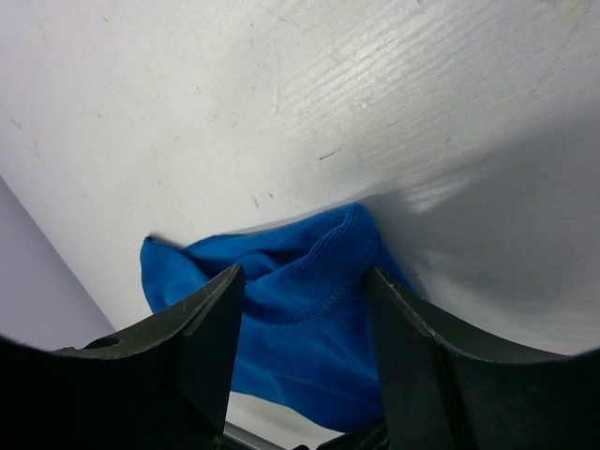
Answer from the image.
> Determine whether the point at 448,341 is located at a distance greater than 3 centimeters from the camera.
yes
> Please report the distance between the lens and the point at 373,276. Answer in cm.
13.7 centimeters from the camera.
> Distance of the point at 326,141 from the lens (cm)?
The depth is 15.2 centimeters.
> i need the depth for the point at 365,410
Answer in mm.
It's 214 millimeters away.
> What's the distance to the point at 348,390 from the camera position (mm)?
211 millimeters from the camera.
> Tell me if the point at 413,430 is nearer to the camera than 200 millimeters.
yes
